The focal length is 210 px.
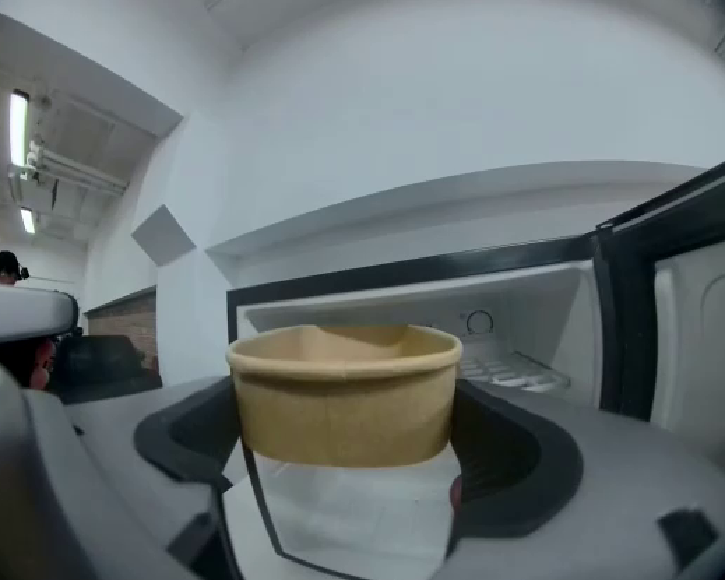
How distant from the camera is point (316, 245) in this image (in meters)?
0.721

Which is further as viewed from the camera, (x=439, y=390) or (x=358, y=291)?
(x=358, y=291)

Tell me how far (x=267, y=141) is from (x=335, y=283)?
0.760m

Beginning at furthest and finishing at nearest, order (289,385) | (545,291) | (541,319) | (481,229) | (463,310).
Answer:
(481,229)
(463,310)
(541,319)
(545,291)
(289,385)

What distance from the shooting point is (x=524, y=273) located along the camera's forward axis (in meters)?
0.155

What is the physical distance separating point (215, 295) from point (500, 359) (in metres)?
0.898

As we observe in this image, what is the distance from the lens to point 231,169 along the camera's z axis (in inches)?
26.77

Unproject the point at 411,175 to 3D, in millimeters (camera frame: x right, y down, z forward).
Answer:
(122, -279, 472)

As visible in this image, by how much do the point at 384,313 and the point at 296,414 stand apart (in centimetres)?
33.2

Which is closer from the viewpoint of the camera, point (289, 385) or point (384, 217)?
point (289, 385)

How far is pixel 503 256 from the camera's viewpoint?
0.161 meters

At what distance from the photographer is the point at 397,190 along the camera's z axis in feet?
1.632

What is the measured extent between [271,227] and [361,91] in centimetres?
54.1

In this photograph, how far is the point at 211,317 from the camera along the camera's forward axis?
687mm

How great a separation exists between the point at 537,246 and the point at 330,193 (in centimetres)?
50.2

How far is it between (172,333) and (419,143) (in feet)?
3.655

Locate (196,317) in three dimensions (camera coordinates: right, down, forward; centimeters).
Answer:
(-59.4, 10.5, 62.9)

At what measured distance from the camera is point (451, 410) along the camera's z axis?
7.5 centimetres

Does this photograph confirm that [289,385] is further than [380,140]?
No

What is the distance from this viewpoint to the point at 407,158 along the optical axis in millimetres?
477

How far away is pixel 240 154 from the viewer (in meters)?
0.671

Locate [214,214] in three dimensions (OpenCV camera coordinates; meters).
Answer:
(-0.576, -0.293, 0.684)

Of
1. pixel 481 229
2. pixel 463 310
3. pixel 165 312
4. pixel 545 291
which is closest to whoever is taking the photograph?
pixel 545 291
